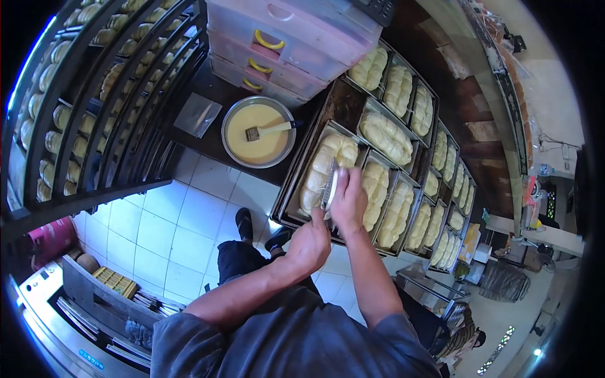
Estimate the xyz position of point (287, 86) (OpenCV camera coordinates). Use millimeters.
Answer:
(-15, -242, 389)

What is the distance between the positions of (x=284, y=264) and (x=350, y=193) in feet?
0.57

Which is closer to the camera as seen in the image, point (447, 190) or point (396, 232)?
point (396, 232)

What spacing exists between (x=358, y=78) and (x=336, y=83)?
0.07 meters

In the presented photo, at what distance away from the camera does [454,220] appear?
87.0 cm

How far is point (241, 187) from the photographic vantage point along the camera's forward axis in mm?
1312

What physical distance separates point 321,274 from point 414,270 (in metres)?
1.62

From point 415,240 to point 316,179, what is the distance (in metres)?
0.62

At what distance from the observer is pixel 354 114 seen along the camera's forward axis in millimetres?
485

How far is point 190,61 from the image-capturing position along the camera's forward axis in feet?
1.89

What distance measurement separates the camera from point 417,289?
1.84 metres

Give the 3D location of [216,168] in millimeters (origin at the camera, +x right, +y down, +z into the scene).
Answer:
(-535, -171, 1247)

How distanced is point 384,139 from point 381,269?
342 millimetres

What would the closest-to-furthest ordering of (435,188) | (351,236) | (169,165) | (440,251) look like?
1. (351,236)
2. (435,188)
3. (440,251)
4. (169,165)

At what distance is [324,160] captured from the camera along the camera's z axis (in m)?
0.43

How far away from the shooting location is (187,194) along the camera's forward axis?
4.009 feet

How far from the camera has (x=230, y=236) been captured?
4.380 ft

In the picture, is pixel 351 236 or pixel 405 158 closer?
pixel 351 236

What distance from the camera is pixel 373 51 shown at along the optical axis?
17.85 inches

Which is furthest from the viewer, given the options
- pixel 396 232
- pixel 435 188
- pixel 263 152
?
pixel 435 188

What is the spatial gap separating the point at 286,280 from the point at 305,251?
0.202 ft

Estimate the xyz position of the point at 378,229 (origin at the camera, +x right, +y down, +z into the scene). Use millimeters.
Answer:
(245, 103, 521)

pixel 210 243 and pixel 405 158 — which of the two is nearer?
pixel 405 158
